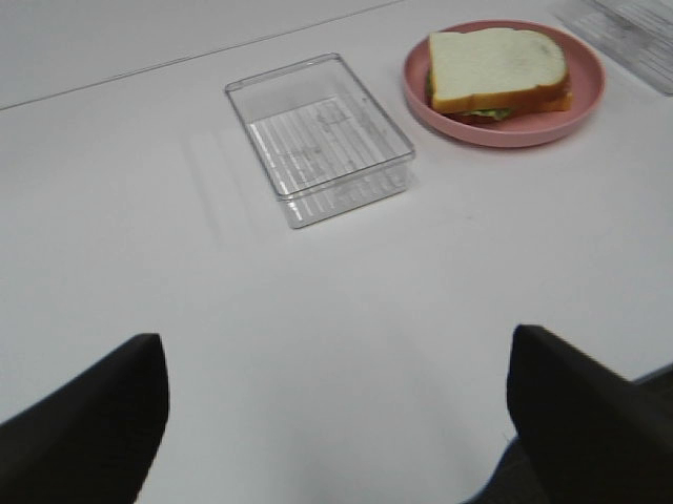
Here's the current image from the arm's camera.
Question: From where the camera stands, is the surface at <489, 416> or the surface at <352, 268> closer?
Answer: The surface at <489, 416>.

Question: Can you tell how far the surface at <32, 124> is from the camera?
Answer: About 617 mm.

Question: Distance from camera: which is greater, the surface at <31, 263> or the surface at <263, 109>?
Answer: The surface at <263, 109>.

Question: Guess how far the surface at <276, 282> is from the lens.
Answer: About 441 mm.

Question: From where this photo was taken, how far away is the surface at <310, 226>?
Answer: About 480 mm.

